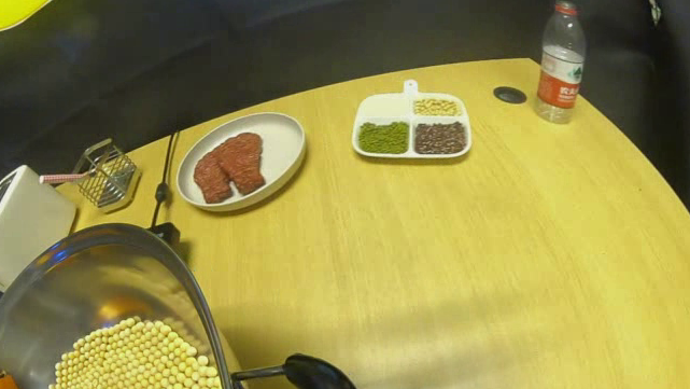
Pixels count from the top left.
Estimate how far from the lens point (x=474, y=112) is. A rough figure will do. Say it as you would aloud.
fifty centimetres
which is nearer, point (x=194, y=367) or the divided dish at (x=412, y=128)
point (x=194, y=367)
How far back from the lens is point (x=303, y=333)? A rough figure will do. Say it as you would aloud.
thirty centimetres
